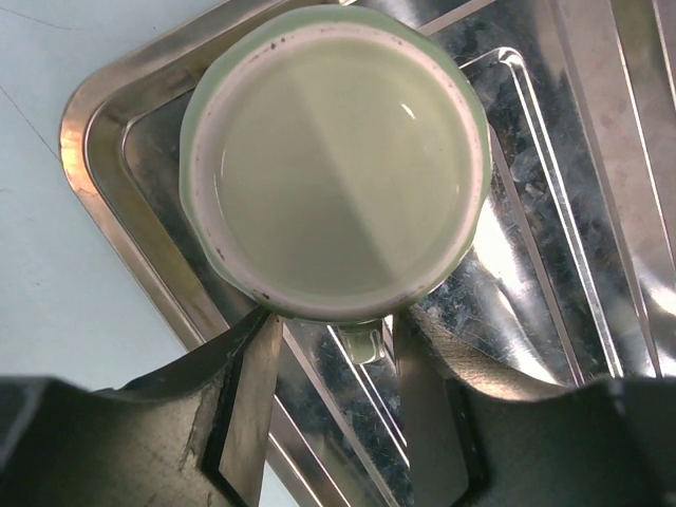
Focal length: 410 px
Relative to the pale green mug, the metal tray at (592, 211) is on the right in the image.
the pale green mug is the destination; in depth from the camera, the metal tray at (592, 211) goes closer
